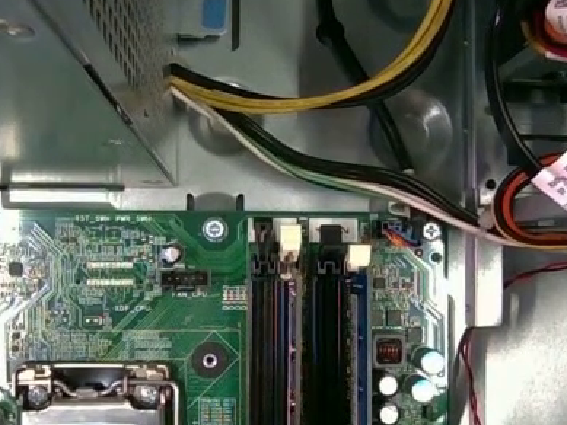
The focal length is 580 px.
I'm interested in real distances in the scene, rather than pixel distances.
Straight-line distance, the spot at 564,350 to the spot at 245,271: 0.125 meters.
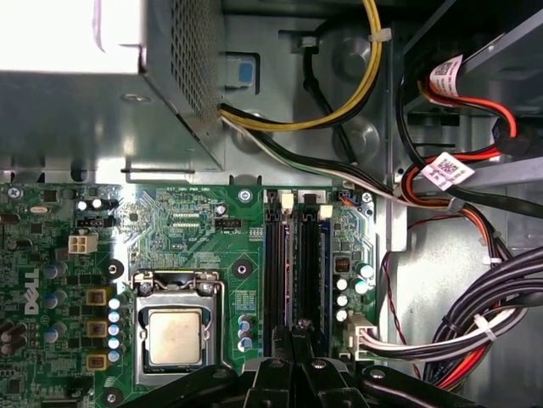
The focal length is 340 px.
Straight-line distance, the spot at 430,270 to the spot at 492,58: 0.136 meters.
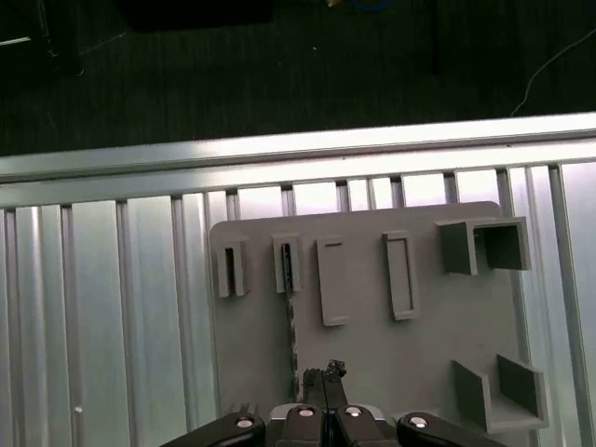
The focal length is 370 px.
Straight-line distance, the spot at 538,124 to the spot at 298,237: 0.199 meters.
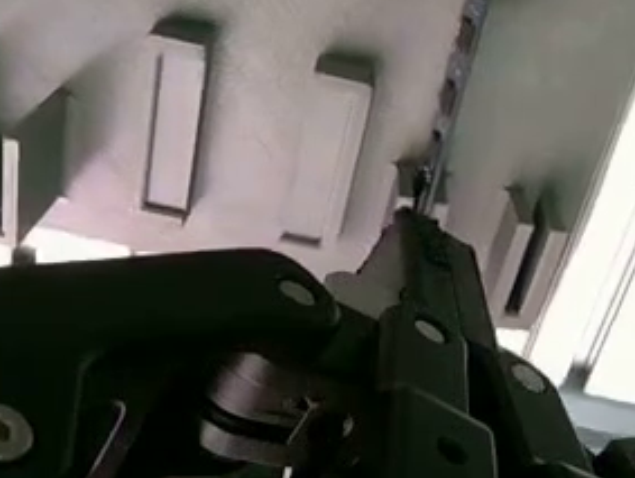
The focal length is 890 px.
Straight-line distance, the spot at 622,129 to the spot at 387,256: 0.142 meters.
